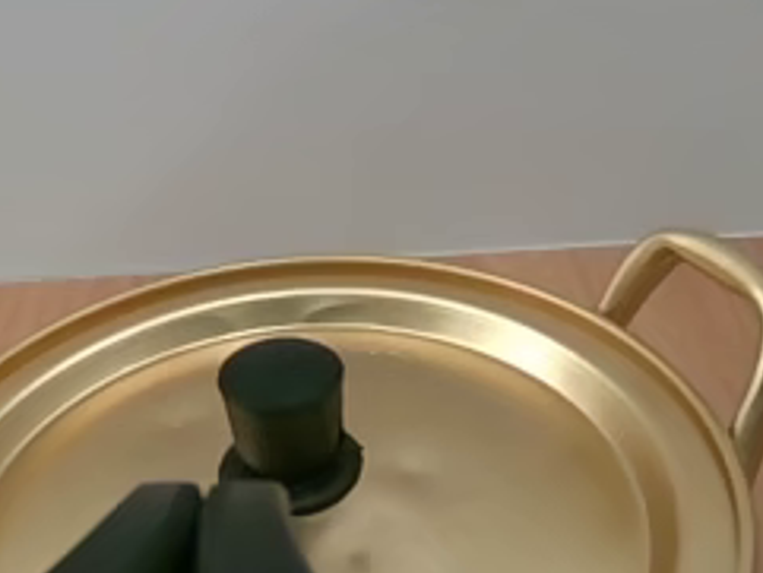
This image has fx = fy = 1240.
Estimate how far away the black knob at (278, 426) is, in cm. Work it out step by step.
Real span ≈ 1.9 cm
Endpoints: (234, 428), (341, 424)
Span in pixels = √((341 - 234)² + (428 - 424)²) = 107 px
Depth = focal length × real span / span in pixels = 1240 × 1.9 / 107 = 22.0 cm
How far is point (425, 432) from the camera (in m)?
0.251
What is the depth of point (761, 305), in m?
0.250
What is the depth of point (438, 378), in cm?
27.1
